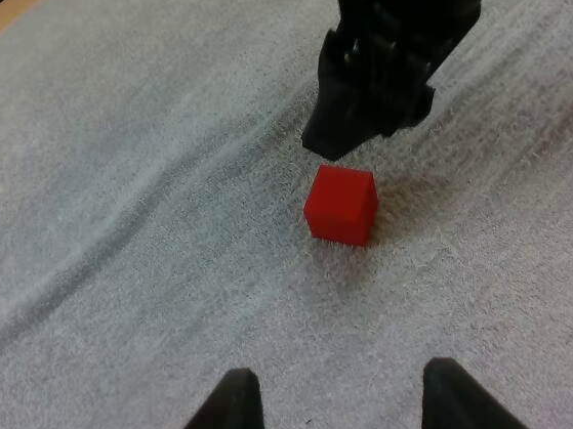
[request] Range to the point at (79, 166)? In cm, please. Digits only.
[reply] 53.0
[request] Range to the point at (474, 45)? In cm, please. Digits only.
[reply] 50.9
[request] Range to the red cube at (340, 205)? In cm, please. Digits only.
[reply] 41.1
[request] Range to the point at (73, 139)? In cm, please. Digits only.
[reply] 54.7
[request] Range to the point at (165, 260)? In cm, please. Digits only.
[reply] 46.6
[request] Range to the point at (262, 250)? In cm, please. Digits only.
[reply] 45.3
